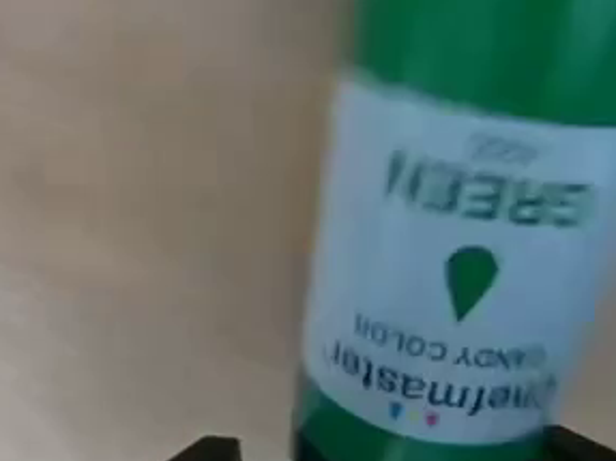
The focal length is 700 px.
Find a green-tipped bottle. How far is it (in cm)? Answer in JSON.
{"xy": [518, 37], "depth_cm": 6.3}
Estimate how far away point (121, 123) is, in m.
0.093
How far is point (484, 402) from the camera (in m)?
0.083
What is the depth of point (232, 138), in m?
0.095
